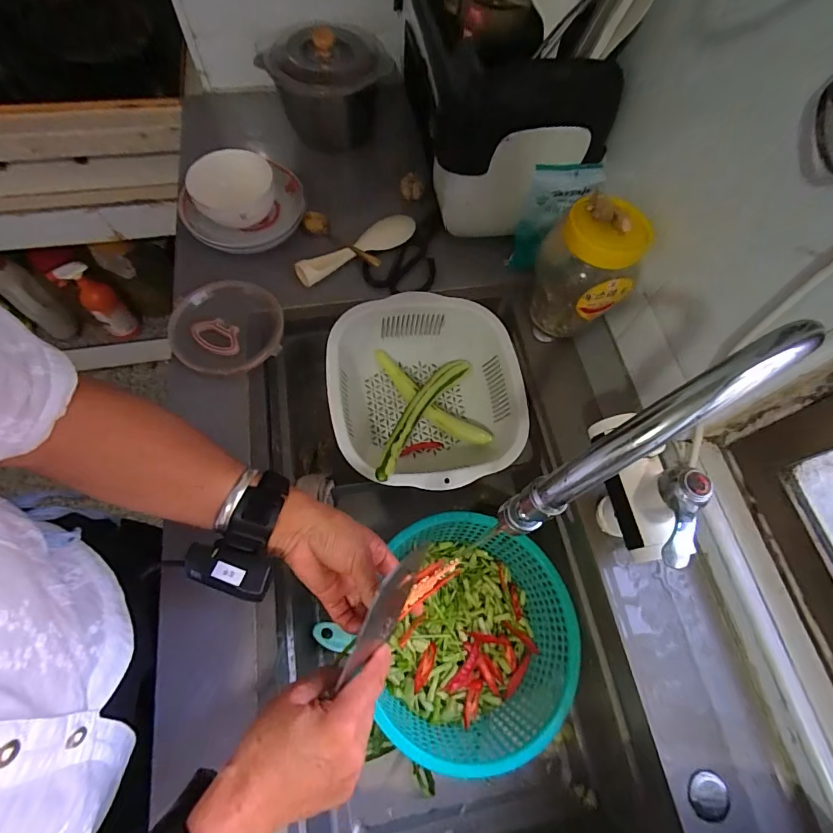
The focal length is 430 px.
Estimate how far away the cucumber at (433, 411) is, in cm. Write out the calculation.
Edge pixels: (374, 355), (489, 443)
Real size ≈ 21.7 cm
Size in the image = √((489 - 374)² + (443 - 355)²) = 145 px
Depth = focal length · real size / size in the image = 430 · 21.7 / 145 = 64.4 cm
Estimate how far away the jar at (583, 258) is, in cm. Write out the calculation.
Edge pixels: (604, 193), (542, 341)
Real size ≈ 19.8 cm
Size in the image = √((604 - 542)² + (341 - 193)²) = 160 px
Depth = focal length · real size / size in the image = 430 · 19.8 / 160 = 53.2 cm
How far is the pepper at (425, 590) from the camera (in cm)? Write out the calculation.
Edge pixels: (453, 559), (398, 620)
Real size ≈ 8.3 cm
Size in the image = √((453 - 398)² + (620 - 559)²) = 82 px
Depth = focal length · real size / size in the image = 430 · 8.3 / 82 = 43.5 cm
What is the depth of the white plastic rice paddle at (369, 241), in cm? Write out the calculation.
Edge pixels: (298, 278), (414, 220)
Real size ≈ 18.8 cm
Size in the image = √((414 - 298)² + (278 - 220)²) = 130 px
Depth = focal length · real size / size in the image = 430 · 18.8 / 130 = 62.2 cm
